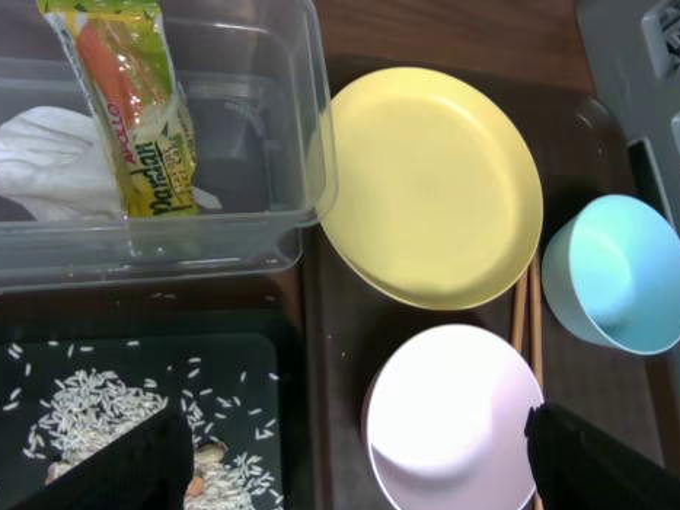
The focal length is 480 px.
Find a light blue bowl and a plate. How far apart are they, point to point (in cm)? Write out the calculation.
Light blue bowl: pixel (619, 283), depth ≈ 39.0 cm
Plate: pixel (434, 219), depth ≈ 35.1 cm
Difference in the image plane ≈ 16.8 cm
Depth difference = 39.0 − 35.1 = 3.9 cm
Total distance = √(difference in the image plane² + depth difference²) = √(16.8² + 3.9²) = 17.2 cm
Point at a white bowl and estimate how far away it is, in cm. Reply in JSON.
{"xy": [455, 392], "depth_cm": 31.9}
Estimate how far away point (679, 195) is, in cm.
38.3
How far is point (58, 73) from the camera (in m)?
0.290
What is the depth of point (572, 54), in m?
0.446
